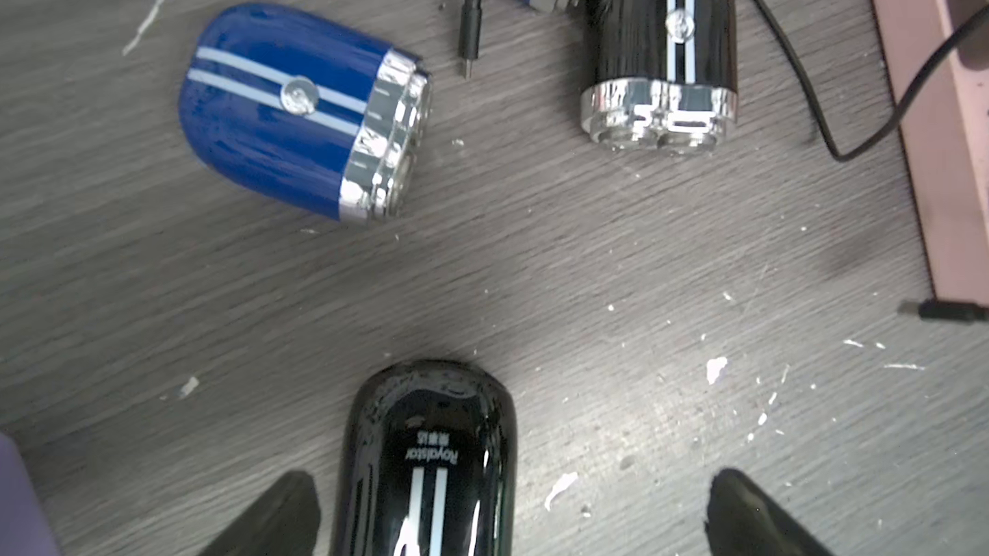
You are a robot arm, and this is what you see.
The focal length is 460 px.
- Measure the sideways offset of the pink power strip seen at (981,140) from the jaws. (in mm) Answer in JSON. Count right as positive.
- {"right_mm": 188}
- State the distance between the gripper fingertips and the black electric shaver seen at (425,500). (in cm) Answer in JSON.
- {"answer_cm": 4.6}
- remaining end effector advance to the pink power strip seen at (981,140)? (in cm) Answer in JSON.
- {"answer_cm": 11.5}
